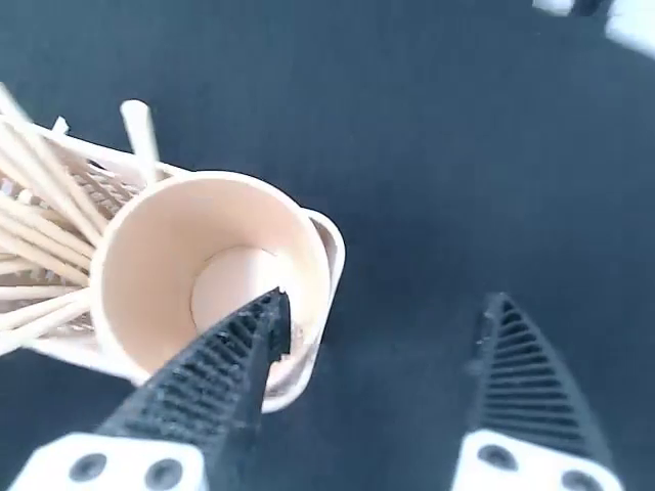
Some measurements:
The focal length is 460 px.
### Point (121, 62) is how far from point (509, 234), in cm?
30.6

### 80 cm — is point (443, 123) closer than that to the camera? Answer yes or no.
Yes.

### what depth is point (509, 234) at
Give it in cm.
34.8

### Please report the distance between the lens and point (115, 133). Give it in cm.
31.9

### Could you estimate how far point (552, 262) is from the camera, in cm?
35.0

### how far away is point (537, 306) from the camera in this shot
Give it in cm.
34.3

### Based on this photo, what's the distance between point (552, 262) and point (459, 88), in cm?
15.0

